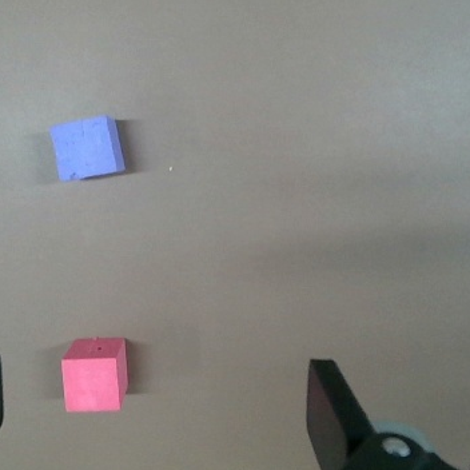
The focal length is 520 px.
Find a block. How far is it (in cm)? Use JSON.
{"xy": [94, 361], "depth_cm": 55.0}
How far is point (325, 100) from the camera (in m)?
0.580
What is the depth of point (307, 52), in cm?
57.6
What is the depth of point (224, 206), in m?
0.592
